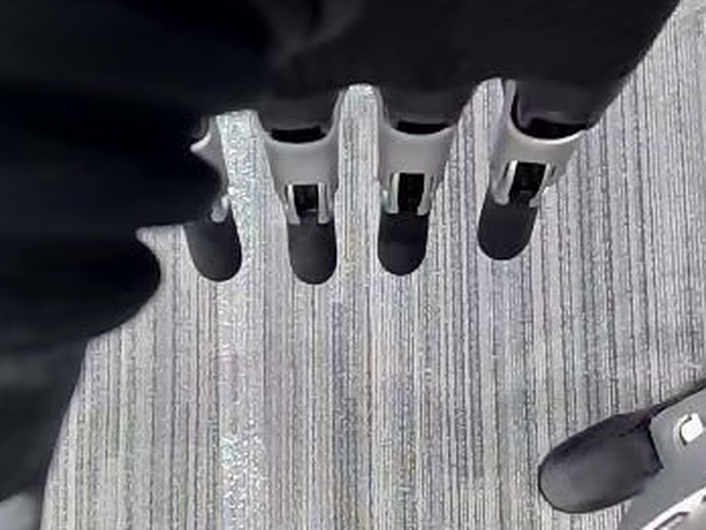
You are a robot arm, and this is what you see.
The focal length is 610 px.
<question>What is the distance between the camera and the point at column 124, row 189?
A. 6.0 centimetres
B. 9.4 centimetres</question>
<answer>A</answer>
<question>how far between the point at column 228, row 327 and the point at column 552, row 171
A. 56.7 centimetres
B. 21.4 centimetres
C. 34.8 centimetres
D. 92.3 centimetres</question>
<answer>A</answer>
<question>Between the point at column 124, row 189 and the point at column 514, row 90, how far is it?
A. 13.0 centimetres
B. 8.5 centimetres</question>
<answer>B</answer>
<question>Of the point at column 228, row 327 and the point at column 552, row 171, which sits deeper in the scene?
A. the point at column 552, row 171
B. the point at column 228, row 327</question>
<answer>B</answer>
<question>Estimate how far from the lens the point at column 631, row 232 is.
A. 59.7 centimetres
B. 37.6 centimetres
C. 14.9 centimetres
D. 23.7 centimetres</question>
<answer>A</answer>
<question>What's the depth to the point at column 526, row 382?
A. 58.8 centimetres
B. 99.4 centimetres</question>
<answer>A</answer>
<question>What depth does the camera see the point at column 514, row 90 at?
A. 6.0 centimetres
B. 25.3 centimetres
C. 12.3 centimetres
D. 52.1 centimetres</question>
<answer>C</answer>
